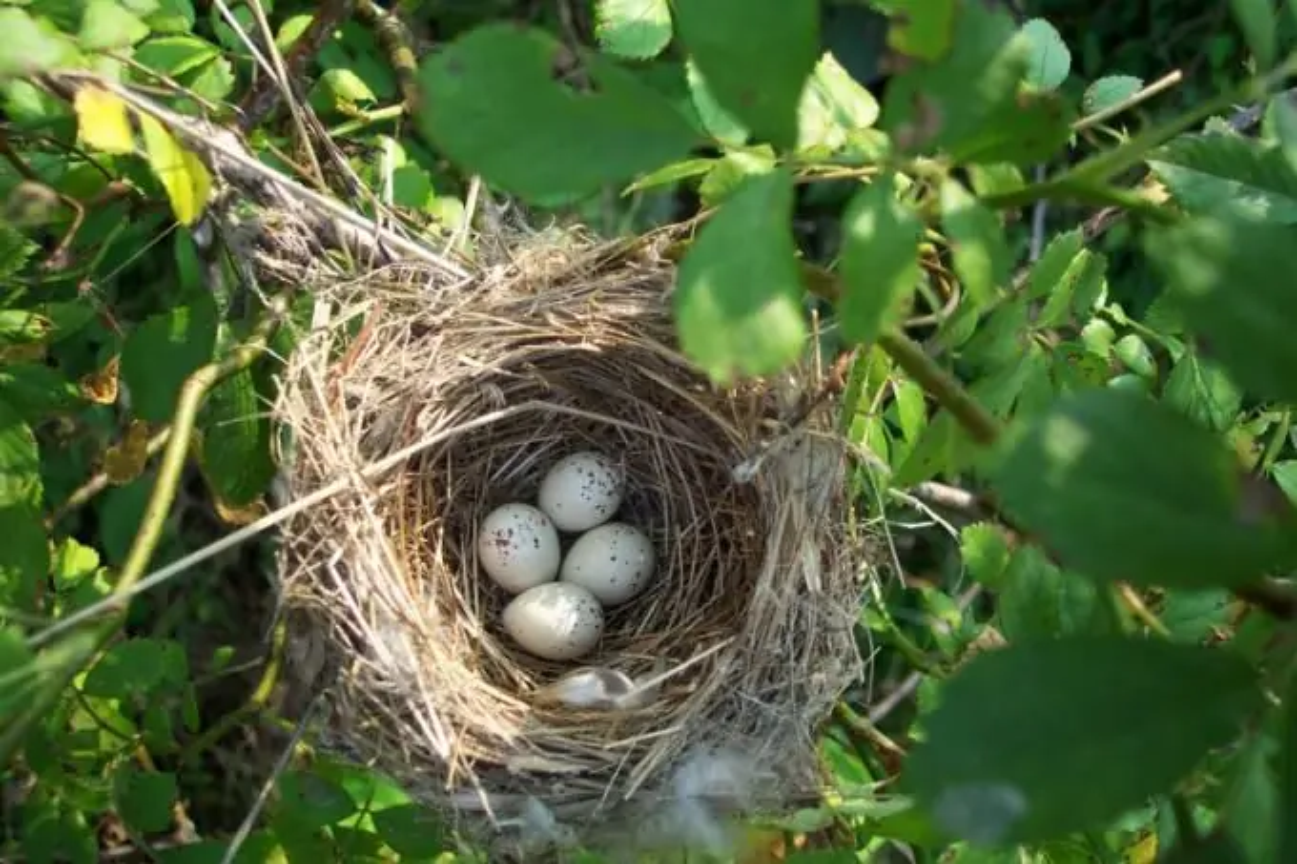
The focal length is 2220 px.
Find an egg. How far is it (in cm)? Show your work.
Location: (555, 620)
Endpoints: (504, 617), (601, 624)
Size in the image = √((601 − 504)² + (624 − 617)²) = 97 px
Physical size ≈ 1.8 cm
Depth = focal length × physical size ÷ size in the image = 2220 × 1.8 ÷ 97 = 41.2 cm
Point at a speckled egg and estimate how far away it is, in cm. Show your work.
Location: (611, 563)
Endpoints: (559, 573), (655, 555)
Size in the image = √((655 − 559)² + (573 − 555)²) = 98 px
Physical size ≈ 1.9 cm
Depth = focal length × physical size ÷ size in the image = 2220 × 1.9 ÷ 98 = 43.0 cm
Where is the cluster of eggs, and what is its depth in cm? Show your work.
Location: (573, 575)
Endpoints: (538, 655), (594, 452)
Size in the image = √((594 − 538)² + (655 − 452)²) = 211 px
Physical size ≈ 4.0 cm
Depth = focal length × physical size ÷ size in the image = 2220 × 4.0 ÷ 211 = 42.1 cm
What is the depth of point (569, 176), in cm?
25.5
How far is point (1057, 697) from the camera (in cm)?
23.4
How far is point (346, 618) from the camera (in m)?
0.36
